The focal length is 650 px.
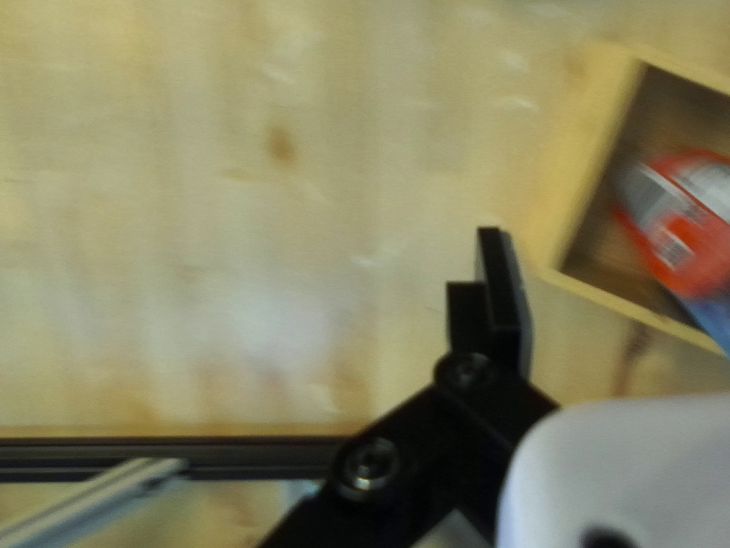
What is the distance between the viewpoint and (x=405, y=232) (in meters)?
0.390

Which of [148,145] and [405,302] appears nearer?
[148,145]

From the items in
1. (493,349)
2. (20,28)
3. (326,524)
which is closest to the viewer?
(326,524)

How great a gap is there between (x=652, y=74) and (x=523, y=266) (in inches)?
5.24

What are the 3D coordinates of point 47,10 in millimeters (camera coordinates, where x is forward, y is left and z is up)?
(345, 162, 135)

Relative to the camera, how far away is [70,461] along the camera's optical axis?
444mm

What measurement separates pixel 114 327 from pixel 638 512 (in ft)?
1.288

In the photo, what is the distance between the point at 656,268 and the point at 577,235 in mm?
85

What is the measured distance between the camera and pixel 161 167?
1.239 feet

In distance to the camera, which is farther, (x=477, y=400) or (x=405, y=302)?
(x=405, y=302)

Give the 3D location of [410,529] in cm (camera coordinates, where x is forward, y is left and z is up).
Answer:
(10.8, -0.8, -4.2)

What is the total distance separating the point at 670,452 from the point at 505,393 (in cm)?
3.2

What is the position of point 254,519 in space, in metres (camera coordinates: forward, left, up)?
(0.480, 0.077, -0.174)

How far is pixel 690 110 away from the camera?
1.136ft

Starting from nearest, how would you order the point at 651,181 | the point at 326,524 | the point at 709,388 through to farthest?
the point at 326,524, the point at 651,181, the point at 709,388

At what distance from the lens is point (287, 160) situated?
374 millimetres

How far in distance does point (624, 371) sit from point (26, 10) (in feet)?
1.336

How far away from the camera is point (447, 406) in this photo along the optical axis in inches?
4.37

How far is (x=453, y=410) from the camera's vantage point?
109mm

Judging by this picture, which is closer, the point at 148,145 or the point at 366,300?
the point at 148,145

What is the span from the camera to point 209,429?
450 millimetres

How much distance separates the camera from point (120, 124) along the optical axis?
1.209 feet

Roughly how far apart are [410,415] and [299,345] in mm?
312
